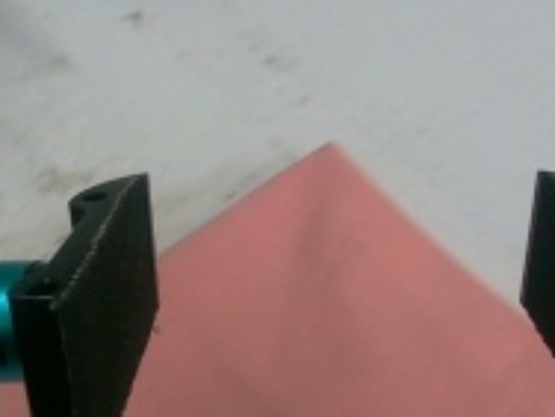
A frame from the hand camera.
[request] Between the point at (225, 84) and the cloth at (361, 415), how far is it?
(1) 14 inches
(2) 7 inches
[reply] (2) 7 inches
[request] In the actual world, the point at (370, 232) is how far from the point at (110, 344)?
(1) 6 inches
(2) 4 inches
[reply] (1) 6 inches
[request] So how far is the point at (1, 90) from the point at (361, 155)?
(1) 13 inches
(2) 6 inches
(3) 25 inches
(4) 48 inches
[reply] (2) 6 inches
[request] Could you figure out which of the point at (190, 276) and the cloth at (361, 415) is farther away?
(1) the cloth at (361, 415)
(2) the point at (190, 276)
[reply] (2) the point at (190, 276)
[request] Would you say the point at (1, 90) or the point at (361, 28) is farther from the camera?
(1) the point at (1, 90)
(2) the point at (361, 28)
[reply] (2) the point at (361, 28)
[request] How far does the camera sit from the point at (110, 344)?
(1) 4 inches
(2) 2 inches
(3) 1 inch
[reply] (1) 4 inches
